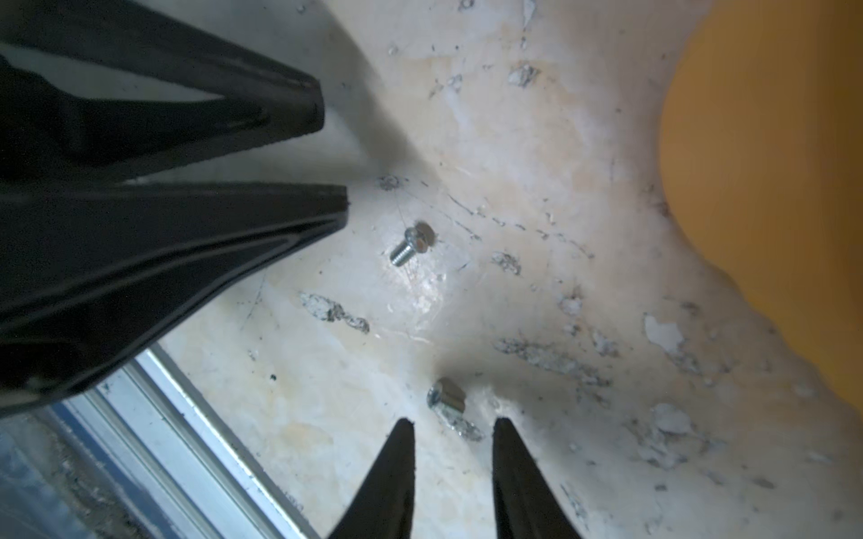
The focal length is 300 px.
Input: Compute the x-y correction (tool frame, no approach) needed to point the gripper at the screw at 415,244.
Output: 0.008 metres left, then 0.050 metres up.
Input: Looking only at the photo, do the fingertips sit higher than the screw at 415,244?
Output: No.
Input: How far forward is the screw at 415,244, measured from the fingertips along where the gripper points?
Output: 0.028 metres.
